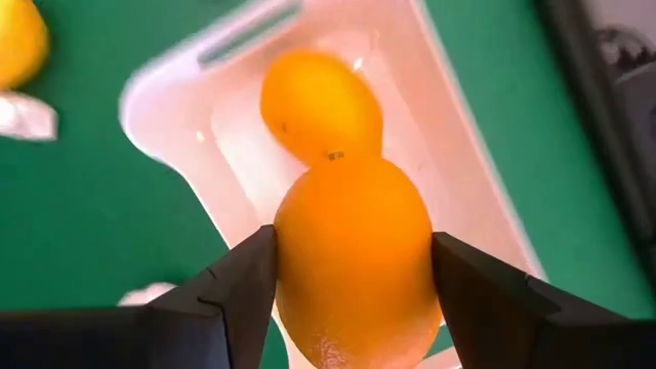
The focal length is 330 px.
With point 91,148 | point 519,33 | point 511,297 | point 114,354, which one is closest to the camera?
point 114,354

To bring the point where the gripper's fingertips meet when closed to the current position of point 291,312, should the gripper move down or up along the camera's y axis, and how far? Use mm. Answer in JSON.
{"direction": "down", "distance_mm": 19}

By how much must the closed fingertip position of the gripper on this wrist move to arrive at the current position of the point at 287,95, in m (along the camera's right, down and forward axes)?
(-0.031, -0.062, 0.050)

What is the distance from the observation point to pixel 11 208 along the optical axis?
0.772 ft

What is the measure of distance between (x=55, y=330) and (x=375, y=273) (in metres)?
0.069

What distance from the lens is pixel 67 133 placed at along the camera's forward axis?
0.734ft

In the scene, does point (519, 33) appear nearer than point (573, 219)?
Yes

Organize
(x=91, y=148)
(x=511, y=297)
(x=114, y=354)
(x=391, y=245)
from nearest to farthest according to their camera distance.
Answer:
(x=114, y=354) < (x=511, y=297) < (x=391, y=245) < (x=91, y=148)

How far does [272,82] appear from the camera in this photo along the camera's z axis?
161 millimetres

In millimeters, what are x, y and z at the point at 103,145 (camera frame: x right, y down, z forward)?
(-155, -28, 224)

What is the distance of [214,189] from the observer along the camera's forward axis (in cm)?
20.6

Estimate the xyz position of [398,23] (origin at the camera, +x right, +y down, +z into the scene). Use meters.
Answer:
(0.041, -0.098, 0.200)

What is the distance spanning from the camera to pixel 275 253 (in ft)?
0.312

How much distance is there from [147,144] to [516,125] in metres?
0.215

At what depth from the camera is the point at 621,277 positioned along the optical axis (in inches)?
9.19

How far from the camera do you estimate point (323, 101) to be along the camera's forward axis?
159mm

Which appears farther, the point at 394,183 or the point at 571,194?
the point at 571,194

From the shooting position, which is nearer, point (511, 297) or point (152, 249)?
point (511, 297)

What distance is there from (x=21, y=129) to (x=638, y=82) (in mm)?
373

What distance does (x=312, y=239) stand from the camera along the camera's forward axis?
0.093 metres

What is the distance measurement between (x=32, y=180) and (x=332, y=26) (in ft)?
0.763

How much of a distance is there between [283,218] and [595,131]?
21.6cm

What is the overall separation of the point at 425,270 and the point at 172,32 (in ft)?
0.686

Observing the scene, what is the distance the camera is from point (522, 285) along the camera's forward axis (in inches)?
2.76

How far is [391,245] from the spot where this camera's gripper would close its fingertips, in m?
0.019

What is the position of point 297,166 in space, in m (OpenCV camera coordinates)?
(-0.022, -0.013, 0.222)

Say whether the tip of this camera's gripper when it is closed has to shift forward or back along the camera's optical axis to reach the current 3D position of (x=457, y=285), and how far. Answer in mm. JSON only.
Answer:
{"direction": "back", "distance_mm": 22}
